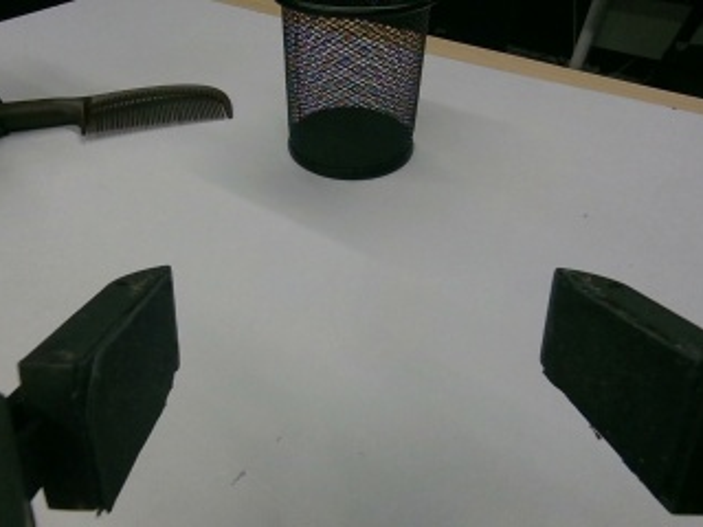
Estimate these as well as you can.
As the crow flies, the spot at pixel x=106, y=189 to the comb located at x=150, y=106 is 9.0 cm.
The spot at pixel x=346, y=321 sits 21.7 cm from the camera.
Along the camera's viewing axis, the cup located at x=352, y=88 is 25.3 cm out.
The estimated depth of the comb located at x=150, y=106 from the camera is 33.5 cm.
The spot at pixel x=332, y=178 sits 29.4 cm from the camera.
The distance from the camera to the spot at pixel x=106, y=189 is 27.9 cm.
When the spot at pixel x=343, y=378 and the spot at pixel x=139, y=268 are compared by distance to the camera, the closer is the spot at pixel x=343, y=378.
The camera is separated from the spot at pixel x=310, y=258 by 24.5 cm.
